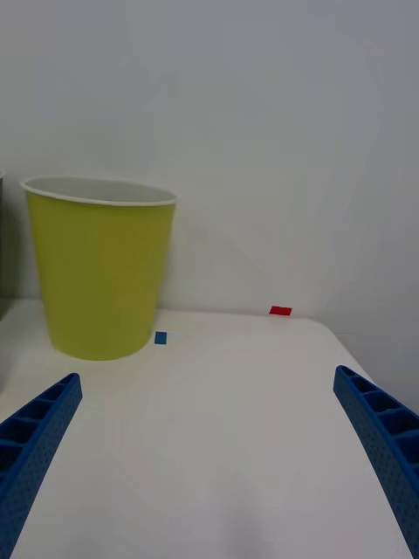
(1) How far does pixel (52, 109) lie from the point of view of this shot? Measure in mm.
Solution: 491 mm
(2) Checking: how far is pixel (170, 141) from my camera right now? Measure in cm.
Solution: 52.8 cm
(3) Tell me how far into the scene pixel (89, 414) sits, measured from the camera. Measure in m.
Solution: 0.393 m
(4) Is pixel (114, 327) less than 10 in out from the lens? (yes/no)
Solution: No
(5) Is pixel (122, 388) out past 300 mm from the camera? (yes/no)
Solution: Yes
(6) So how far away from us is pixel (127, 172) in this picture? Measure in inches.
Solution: 21.4 in
